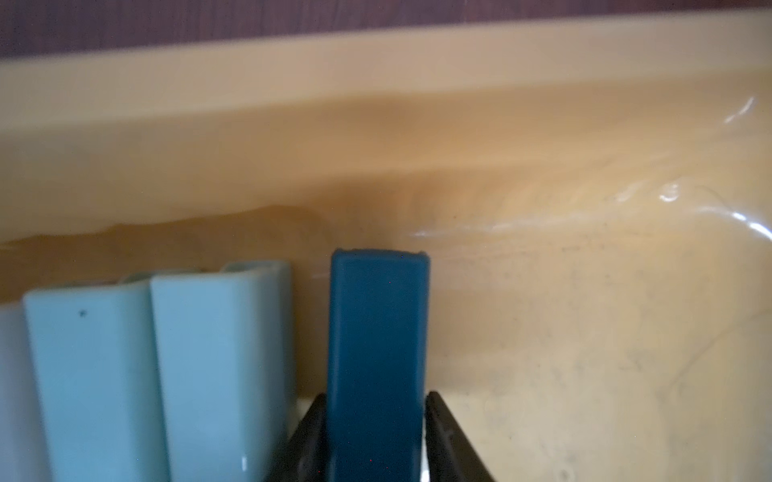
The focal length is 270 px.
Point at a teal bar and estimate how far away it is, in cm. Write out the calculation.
Position in the image: (377, 325)
Edge pixels: (327, 365), (425, 365)
Apparent span = 425 - 327 = 98 px
Real span ≈ 2.9 cm
Depth = focal length * real span / apparent span = 270 * 2.9 / 98 = 8.0 cm
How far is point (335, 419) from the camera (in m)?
0.078
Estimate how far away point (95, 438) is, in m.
0.072
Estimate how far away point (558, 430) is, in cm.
11.5
